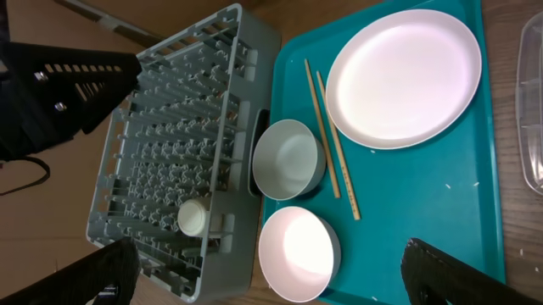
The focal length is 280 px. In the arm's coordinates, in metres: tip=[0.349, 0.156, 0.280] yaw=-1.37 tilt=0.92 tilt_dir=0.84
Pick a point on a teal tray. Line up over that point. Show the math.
Teal tray: pixel (411, 207)
Where the gripper would land: (425, 233)
Offset right in the image ≈ -0.011 m
Offset up in the image ≈ 0.029 m
Image right, in the arm's axes = (cos(yaw), sin(yaw)) = (cos(-1.37), sin(-1.37)) = (0.199, -0.980)
Image up, in the arm's axes = (-sin(yaw), cos(yaw)) = (0.980, 0.199)
Move = offset right × image right + offset up × image up = -0.011 × (0.199, -0.980) + 0.029 × (0.980, 0.199) = (0.026, 0.017) m
Goal = tip + move = (0.349, 0.156) + (0.026, 0.017) = (0.375, 0.173) m
Length of the move = √(0.026² + 0.017²) = 0.031 m
Lined up before moving (within 0.02 m)? 0.031 ≥ 0.02, so no
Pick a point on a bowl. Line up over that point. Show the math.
Bowl: pixel (289, 159)
Where the gripper would land: (425, 233)
Offset right in the image ≈ -0.186 m
Offset up in the image ≈ 0.113 m
Image right, in the arm's axes = (cos(yaw), sin(yaw)) = (cos(-1.37), sin(-1.37)) = (0.199, -0.980)
Image up, in the arm's axes = (-sin(yaw), cos(yaw)) = (0.980, 0.199)
Move = offset right × image right + offset up × image up = -0.186 × (0.199, -0.980) + 0.113 × (0.980, 0.199) = (0.074, 0.205) m
Goal = tip + move = (0.349, 0.156) + (0.074, 0.205) = (0.423, 0.361) m
Length of the move = √(0.074² + 0.205²) = 0.218 m
Lined up before moving (within 0.02 m)? 0.218 ≥ 0.02, so no
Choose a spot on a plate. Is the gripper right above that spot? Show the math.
Plate: pixel (404, 76)
Where the gripper would land: (425, 233)
Offset right in the image ≈ 0.001 m
Offset up in the image ≈ 0.197 m
Image right, in the arm's axes = (cos(yaw), sin(yaw)) = (cos(-1.37), sin(-1.37)) = (0.199, -0.980)
Image up, in the arm's axes = (-sin(yaw), cos(yaw)) = (0.980, 0.199)
Move = offset right × image right + offset up × image up = 0.001 × (0.199, -0.980) + 0.197 × (0.980, 0.199) = (0.193, 0.038) m
Goal = tip + move = (0.349, 0.156) + (0.193, 0.038) = (0.542, 0.194) m
Length of the move = √(0.193² + 0.038²) = 0.197 m
Lined up (within 0.02 m)? 0.197 ≥ 0.02, so no
